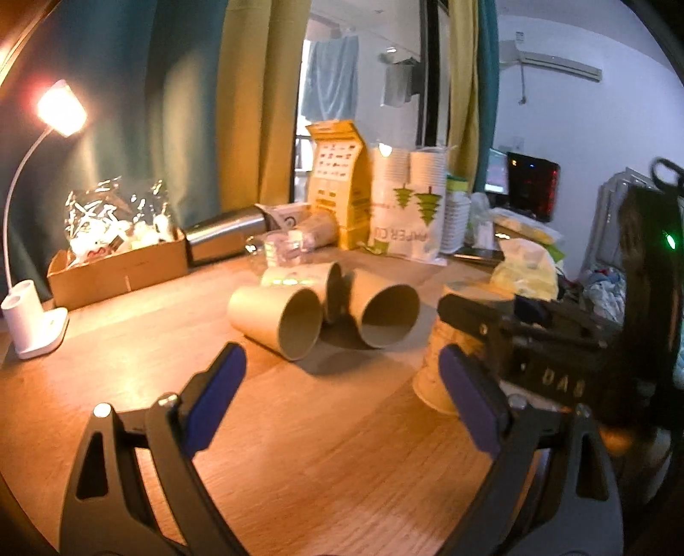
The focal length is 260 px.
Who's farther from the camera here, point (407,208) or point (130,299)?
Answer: point (407,208)
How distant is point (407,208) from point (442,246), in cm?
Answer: 13.3 cm
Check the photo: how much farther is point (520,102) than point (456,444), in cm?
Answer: 126.4 cm
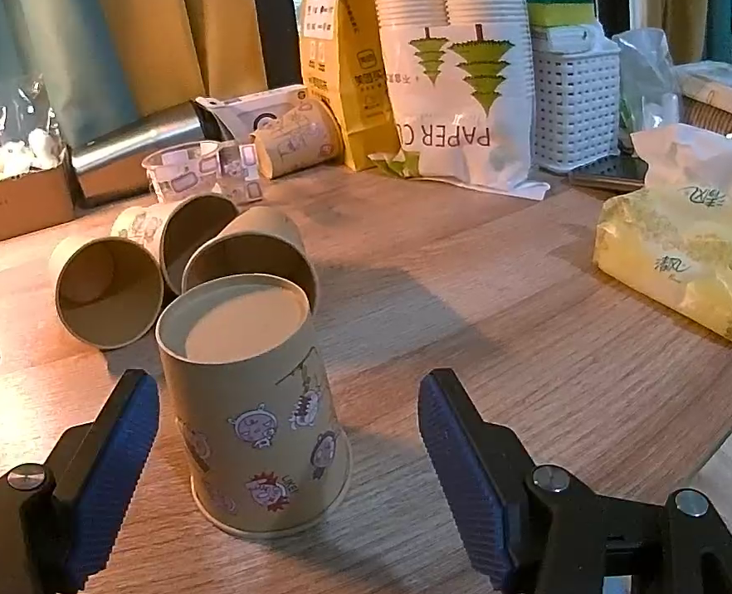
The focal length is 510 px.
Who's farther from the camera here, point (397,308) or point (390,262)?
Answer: point (390,262)
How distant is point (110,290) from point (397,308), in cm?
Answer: 19.3 cm
